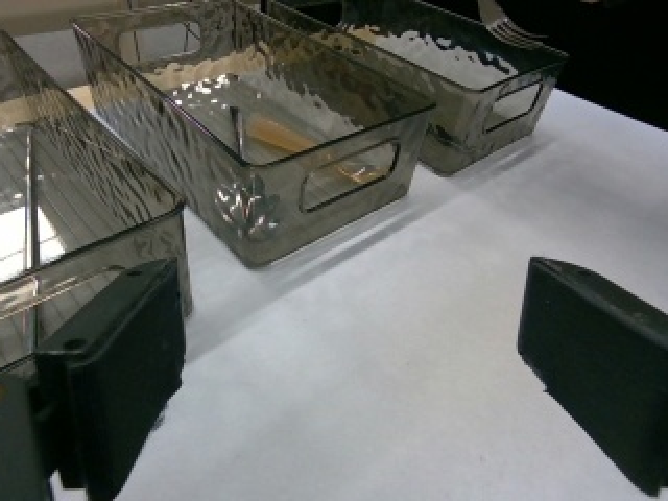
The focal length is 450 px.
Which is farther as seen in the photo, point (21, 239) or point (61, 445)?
point (21, 239)

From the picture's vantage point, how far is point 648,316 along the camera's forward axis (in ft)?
0.239

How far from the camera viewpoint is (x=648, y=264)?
331 millimetres

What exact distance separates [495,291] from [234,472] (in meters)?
0.190

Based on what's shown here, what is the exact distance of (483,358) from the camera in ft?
0.829

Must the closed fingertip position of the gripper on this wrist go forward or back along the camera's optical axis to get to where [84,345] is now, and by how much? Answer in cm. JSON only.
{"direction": "back", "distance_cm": 5.0}

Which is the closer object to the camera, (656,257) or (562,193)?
(656,257)

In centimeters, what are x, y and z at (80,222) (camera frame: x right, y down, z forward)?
(-16.6, -1.8, 28.9)

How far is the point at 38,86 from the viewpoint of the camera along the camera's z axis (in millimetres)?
299

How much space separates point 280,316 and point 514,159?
10.98 inches

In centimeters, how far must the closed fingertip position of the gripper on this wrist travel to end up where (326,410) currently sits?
12.6

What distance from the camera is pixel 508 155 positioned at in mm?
422

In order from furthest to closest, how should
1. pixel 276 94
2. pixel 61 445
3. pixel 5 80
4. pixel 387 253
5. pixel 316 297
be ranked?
pixel 276 94 → pixel 5 80 → pixel 387 253 → pixel 316 297 → pixel 61 445

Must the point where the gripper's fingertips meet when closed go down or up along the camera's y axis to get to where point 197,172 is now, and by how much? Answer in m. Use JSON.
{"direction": "up", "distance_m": 0.056}

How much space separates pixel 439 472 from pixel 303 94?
325mm

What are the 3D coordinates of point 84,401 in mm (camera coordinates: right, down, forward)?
(-34, 21, 61)

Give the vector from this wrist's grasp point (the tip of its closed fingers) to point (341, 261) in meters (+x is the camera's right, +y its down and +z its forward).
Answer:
(-0.001, 0.000, 0.182)

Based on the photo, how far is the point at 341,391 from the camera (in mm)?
227

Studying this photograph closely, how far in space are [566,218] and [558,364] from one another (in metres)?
0.311

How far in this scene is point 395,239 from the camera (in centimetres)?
31.8

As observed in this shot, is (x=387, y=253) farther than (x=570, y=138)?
No

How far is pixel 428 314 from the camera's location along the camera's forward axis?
27.2 centimetres

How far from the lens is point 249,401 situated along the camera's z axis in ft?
0.713

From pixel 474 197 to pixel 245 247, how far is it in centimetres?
19.7

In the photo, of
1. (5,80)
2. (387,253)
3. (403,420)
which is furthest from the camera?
(5,80)

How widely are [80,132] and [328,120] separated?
0.200 meters

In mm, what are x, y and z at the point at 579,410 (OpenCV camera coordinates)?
(44, 29, 82)
